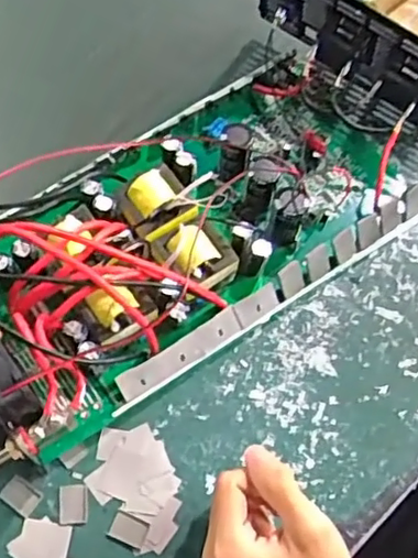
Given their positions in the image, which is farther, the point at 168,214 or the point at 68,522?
the point at 168,214

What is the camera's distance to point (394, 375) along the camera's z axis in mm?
467

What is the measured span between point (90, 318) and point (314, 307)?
16.2 cm

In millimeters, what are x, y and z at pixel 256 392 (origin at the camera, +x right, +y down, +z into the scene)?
(33, 79, 460)

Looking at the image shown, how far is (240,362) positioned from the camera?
0.469 meters

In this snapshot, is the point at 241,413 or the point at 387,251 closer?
the point at 241,413

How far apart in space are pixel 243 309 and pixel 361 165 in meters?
0.162

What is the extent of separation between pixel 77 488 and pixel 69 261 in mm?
151

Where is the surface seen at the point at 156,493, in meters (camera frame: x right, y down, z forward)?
(-0.035, 0.142, 0.431)

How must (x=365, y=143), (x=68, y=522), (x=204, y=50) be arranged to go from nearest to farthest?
(x=68, y=522) < (x=365, y=143) < (x=204, y=50)

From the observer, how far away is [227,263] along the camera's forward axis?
463 millimetres

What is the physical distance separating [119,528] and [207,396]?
10.6 centimetres

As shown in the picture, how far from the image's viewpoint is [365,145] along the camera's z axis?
1.770 ft

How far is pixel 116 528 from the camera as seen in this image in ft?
1.376

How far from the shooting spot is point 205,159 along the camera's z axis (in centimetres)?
52.5

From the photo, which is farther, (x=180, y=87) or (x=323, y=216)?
(x=180, y=87)

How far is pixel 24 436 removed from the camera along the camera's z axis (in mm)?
417

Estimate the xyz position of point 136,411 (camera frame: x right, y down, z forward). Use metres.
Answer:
(-0.050, 0.091, 0.453)

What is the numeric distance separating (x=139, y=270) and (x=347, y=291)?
0.158 m

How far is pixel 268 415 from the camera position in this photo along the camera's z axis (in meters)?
0.454

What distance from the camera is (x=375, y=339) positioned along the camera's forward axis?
0.477 m

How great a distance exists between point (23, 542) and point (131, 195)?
248mm

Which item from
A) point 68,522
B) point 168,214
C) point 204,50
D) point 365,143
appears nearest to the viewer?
point 68,522
